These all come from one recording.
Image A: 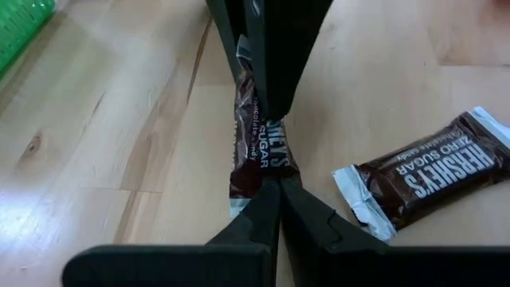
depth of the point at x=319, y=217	7 centimetres.
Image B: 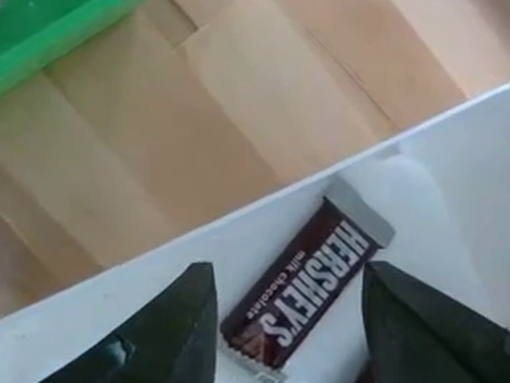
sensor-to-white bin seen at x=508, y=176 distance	19 centimetres.
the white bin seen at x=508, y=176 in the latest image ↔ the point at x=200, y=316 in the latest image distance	14 centimetres.
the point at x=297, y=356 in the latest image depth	21 centimetres.
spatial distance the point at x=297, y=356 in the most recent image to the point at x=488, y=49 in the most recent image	16 centimetres.
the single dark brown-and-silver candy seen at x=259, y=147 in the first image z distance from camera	11 centimetres.
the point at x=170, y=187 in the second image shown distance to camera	21 centimetres.
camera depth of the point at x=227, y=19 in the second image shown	22 centimetres.
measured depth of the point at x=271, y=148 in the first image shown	11 centimetres.
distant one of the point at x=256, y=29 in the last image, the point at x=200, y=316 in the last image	The point at x=256, y=29 in the last image.
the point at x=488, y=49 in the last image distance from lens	24 centimetres.
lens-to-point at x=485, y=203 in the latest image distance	21 centimetres.
